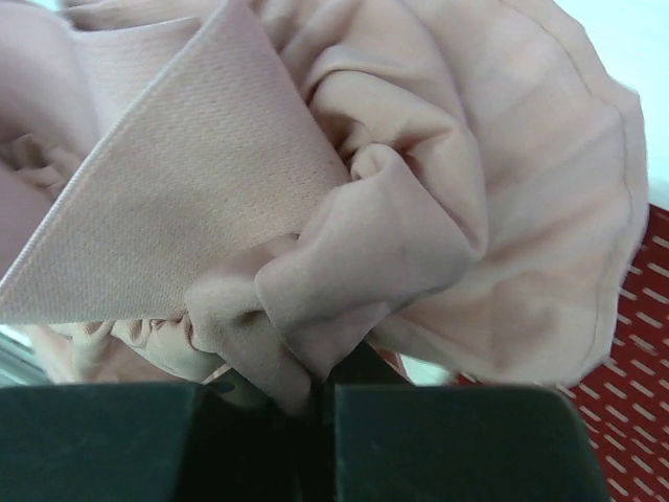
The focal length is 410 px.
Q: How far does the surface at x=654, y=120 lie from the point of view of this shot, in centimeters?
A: 20.4 cm
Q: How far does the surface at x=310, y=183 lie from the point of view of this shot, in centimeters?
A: 9.2 cm
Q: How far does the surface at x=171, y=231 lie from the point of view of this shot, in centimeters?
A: 9.4 cm
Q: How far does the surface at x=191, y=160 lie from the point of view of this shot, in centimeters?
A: 8.9 cm
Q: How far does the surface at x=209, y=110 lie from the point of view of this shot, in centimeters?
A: 8.5 cm
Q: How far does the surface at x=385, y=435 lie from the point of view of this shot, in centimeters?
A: 3.0 cm
